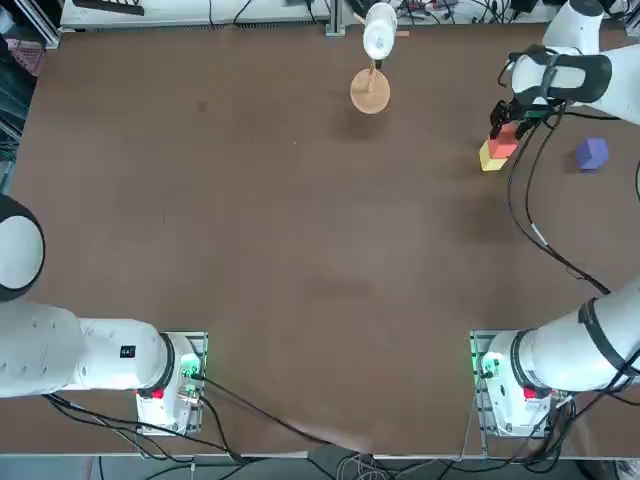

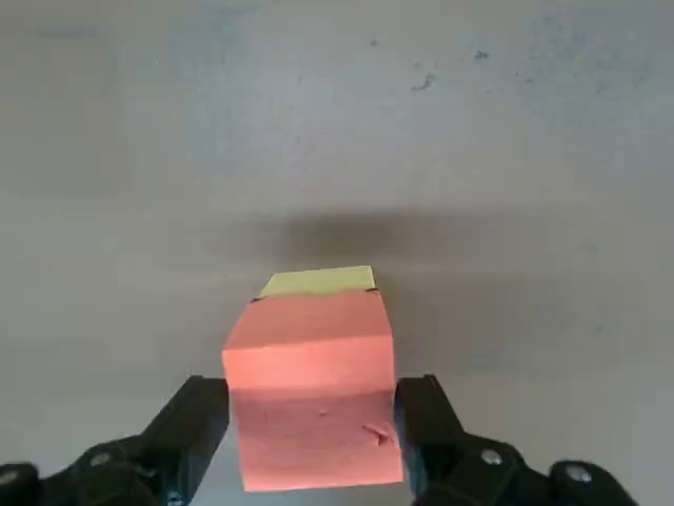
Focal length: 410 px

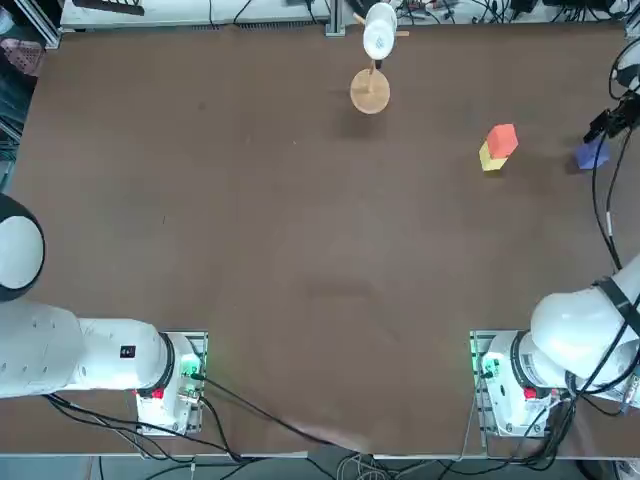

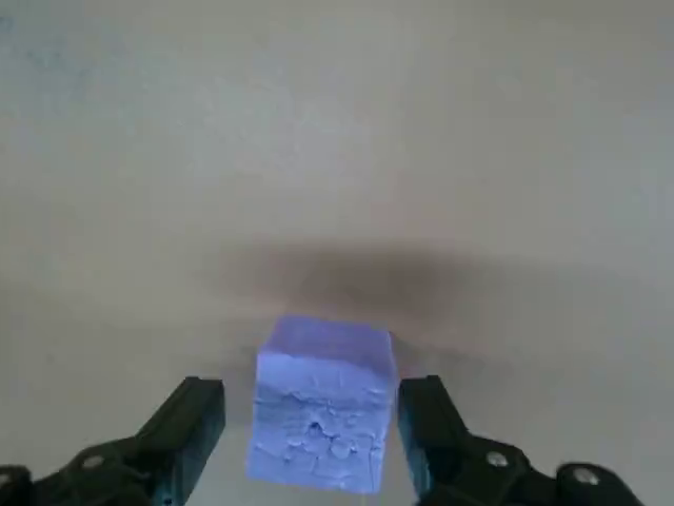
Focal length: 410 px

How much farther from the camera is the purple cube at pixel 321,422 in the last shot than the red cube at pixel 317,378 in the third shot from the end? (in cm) 4 cm
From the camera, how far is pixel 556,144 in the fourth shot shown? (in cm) 21 cm
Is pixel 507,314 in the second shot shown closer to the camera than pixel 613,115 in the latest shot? no
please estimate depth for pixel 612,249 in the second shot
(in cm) 26 cm
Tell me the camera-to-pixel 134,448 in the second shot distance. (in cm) 10 cm
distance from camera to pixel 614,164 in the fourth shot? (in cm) 21 cm
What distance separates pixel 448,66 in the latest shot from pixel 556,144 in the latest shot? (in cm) 7 cm
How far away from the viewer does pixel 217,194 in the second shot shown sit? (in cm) 25 cm
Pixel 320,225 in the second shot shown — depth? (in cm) 25 cm
